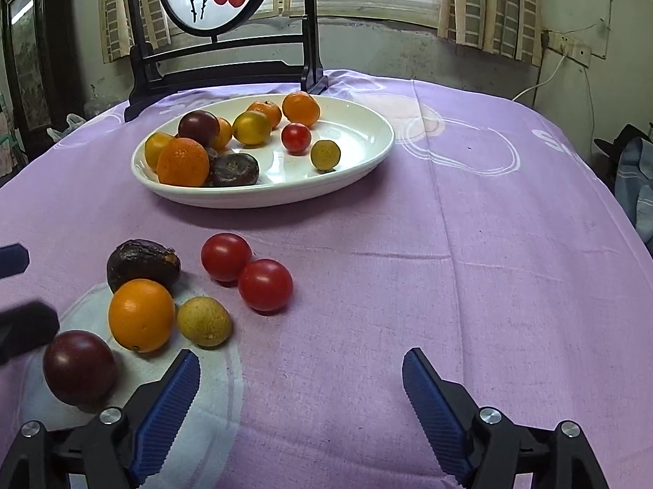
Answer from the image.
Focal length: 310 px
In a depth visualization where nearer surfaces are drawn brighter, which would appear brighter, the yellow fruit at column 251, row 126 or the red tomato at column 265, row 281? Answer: the red tomato
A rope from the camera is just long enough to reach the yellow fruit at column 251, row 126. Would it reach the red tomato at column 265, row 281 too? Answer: yes
